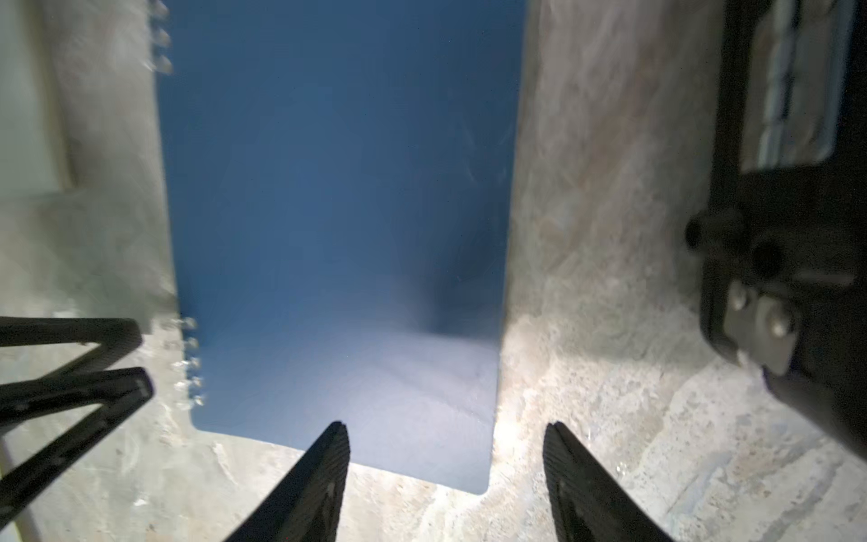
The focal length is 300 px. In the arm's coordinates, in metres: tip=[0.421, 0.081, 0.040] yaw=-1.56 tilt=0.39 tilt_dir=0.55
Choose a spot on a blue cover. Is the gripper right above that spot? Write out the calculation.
Blue cover: pixel (338, 111)
Spot straight below the gripper: (460, 378)
Gap right in the picture ≈ -0.051 m
Gap up in the picture ≈ 0.106 m
Picture right, in the arm's axes = (cos(yaw), sin(yaw)) = (cos(-1.56), sin(-1.56)) = (0.011, -1.000)
Picture up, in the arm's axes = (-sin(yaw), cos(yaw)) = (1.000, 0.011)
Move = gap right × picture right + gap up × picture up = -0.051 × (0.011, -1.000) + 0.106 × (1.000, 0.011) = (0.105, 0.052) m
New position = tip + move = (0.421, 0.081) + (0.105, 0.052) = (0.526, 0.133) m
Distance to move = √(0.105² + 0.052²) = 0.117 m
Lined up (within 0.02 m)? 0.117 ≥ 0.02, so no
